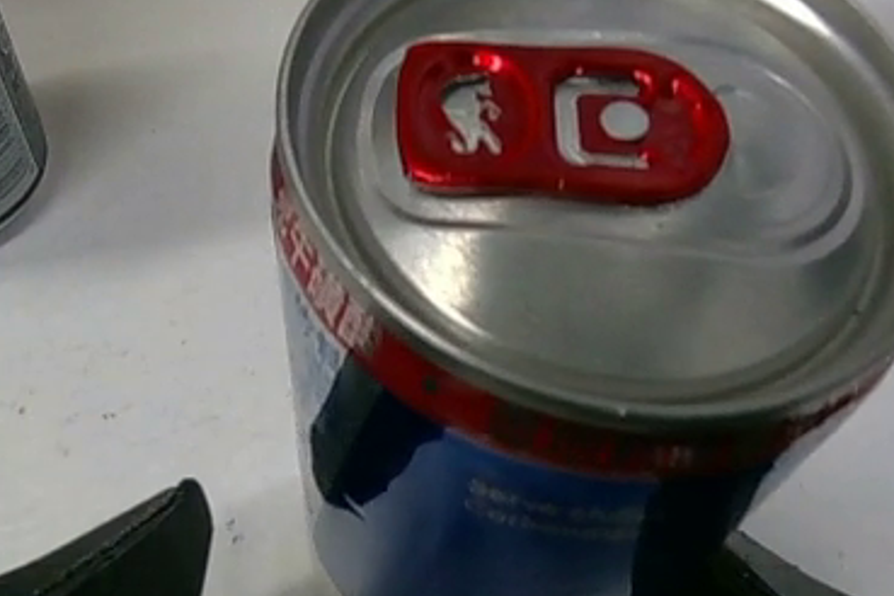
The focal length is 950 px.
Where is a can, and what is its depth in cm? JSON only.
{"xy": [619, 190], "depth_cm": 7.6}
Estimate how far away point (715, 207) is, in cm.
7.7
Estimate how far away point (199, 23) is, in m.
0.255
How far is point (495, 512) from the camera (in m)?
0.082
